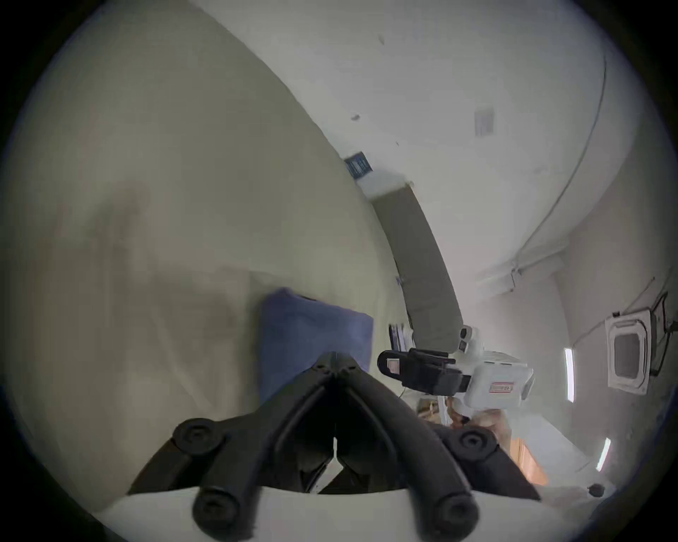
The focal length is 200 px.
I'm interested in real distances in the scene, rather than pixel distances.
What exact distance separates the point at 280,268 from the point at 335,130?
37.87 inches

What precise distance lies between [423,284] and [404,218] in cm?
43.6

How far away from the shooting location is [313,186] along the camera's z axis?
0.443 m

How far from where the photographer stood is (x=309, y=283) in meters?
0.302

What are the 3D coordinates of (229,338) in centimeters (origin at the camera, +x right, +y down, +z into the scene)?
(-9.4, 5.7, 14.9)

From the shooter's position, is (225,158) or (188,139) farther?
(225,158)

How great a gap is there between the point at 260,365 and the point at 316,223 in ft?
0.962

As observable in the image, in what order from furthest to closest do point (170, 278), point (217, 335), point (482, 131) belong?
point (482, 131) > point (217, 335) > point (170, 278)

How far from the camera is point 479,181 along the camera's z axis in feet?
4.376

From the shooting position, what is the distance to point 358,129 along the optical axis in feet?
2.904

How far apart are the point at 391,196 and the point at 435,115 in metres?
0.613

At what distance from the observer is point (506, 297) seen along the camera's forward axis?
4.005 meters

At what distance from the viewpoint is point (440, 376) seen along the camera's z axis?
19.7 cm

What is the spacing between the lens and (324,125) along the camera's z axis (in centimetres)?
83.5

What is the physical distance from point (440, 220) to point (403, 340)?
4.917ft

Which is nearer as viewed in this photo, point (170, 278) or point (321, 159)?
point (170, 278)

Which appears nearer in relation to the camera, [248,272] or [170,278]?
[170,278]

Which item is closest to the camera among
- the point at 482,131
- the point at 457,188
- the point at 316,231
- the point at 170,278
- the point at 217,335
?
the point at 170,278

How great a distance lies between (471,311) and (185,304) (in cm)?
552.1

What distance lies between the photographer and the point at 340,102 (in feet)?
2.388

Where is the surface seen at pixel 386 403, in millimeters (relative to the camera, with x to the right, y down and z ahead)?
(17, 49, 63)

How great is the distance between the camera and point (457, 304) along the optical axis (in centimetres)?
90.5

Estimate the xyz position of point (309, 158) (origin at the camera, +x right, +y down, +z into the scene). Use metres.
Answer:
(-0.082, -0.307, 0.484)
